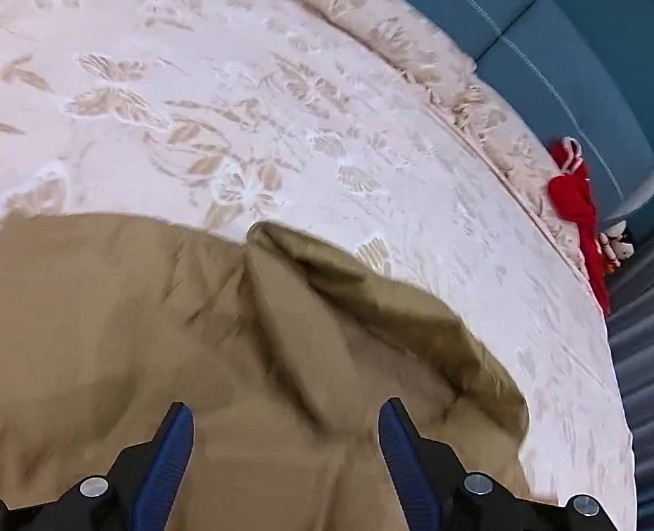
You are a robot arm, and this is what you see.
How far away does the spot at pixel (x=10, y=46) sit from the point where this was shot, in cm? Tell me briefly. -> In camera coordinates, the spot at pixel (x=10, y=46) has a depth of 22.7 cm.
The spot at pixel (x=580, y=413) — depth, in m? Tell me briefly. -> The distance from the camera to the spot at pixel (x=580, y=413) is 0.577 m.
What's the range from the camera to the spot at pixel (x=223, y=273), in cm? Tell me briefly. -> In camera coordinates, the spot at pixel (x=223, y=273) has a depth of 22.0 cm.
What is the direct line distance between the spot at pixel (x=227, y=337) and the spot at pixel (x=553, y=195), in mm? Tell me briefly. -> Between the spot at pixel (x=227, y=337) and the spot at pixel (x=553, y=195), the distance is 1185 mm.
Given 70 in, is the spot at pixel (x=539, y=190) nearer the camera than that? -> Yes.
